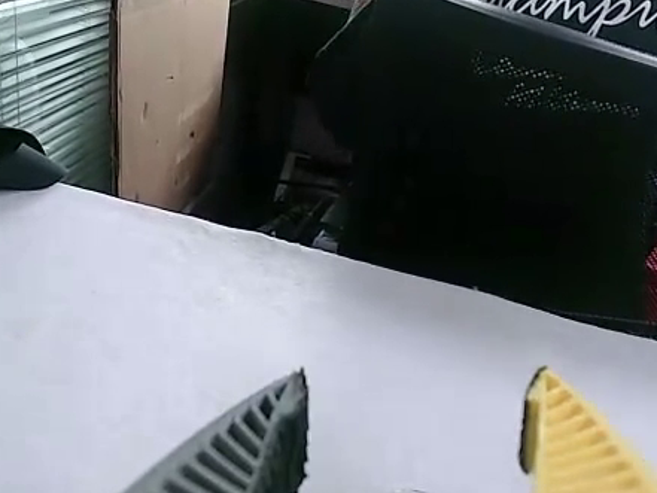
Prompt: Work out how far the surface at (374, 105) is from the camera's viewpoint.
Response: 0.581 metres.

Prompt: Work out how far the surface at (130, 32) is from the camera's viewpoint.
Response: 0.946 metres.

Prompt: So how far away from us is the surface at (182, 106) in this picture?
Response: 1.196 metres.

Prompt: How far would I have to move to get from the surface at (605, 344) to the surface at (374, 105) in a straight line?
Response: 0.273 metres.

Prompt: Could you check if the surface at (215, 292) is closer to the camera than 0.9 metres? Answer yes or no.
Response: Yes.

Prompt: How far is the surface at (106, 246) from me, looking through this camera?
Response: 0.468 metres.

